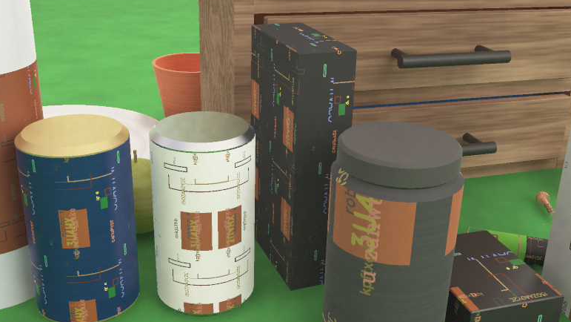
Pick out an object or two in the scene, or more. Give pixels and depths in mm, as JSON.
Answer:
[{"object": "can", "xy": [204, 211], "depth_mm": 398}, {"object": "bolt", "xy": [544, 202], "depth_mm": 585}, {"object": "jar", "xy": [391, 231], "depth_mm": 352}, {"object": "box", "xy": [297, 142], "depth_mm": 418}]

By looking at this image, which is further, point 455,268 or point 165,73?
point 165,73

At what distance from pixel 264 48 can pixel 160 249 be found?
0.152 meters

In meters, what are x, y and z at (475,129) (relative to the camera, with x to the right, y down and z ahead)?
(0.180, -0.030, 0.615)

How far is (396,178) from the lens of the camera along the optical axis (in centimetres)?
34.3

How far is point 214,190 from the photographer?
39.5cm

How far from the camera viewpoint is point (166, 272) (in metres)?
0.425

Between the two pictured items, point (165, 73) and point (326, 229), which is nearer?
point (326, 229)

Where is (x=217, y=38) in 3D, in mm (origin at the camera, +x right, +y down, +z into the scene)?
(-61, -110, 590)

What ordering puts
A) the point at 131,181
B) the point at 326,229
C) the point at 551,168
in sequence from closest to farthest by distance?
the point at 131,181
the point at 326,229
the point at 551,168

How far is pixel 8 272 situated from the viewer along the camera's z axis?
430 millimetres

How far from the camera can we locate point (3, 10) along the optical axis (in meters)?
0.379

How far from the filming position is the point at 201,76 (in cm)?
68.6

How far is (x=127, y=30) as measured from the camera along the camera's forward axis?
1244mm

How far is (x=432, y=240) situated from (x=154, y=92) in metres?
0.601

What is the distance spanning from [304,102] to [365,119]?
176mm

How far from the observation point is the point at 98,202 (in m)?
0.390

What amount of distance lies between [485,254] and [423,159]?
0.147 metres
